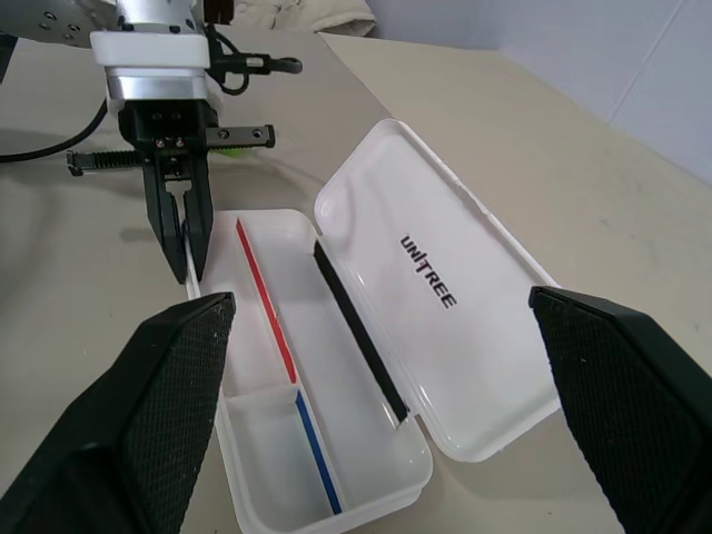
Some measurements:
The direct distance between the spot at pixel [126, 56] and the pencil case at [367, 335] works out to 188 mm.
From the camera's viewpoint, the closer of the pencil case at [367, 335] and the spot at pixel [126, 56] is the spot at pixel [126, 56].
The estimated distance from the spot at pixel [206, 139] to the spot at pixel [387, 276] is 132 mm.
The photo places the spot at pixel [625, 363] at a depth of 69 mm.
